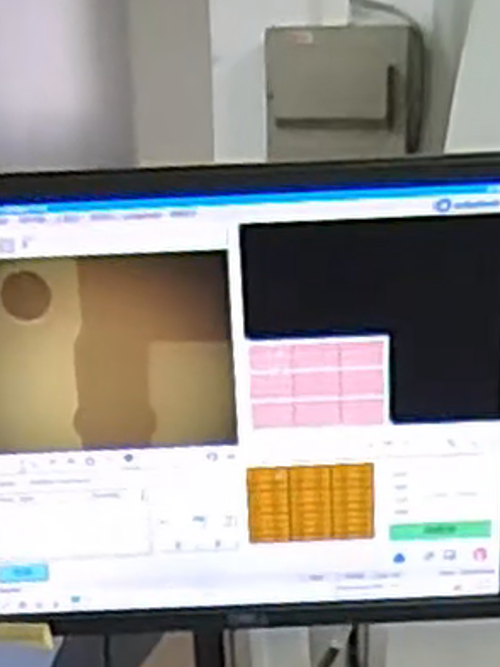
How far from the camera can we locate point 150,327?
725 millimetres

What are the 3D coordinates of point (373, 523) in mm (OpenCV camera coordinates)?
(81, 124, 752)

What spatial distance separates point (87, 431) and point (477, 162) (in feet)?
0.952

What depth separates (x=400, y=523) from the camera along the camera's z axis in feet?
2.463

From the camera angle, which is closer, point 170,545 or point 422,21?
point 170,545

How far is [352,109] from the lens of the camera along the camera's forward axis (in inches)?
63.48

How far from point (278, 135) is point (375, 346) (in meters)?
0.978

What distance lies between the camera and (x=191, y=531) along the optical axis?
0.753 metres

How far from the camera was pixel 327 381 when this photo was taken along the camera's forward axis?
0.731 meters

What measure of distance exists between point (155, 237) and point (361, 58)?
962 mm

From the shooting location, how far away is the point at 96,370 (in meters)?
0.731

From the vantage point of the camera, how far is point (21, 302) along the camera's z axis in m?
0.721

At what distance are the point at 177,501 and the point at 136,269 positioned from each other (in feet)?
0.496

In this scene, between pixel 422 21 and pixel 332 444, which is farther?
pixel 422 21

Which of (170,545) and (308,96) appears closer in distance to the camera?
(170,545)

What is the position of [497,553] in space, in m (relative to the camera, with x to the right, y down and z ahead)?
(0.162, 0.144, 0.751)

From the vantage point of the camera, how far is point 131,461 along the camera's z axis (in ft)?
2.442

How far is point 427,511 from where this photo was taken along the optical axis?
29.42 inches

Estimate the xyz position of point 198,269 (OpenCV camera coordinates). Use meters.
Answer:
(-0.031, -0.038, 0.716)

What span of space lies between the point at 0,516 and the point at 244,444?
0.545 feet

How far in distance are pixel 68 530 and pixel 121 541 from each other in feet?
0.115
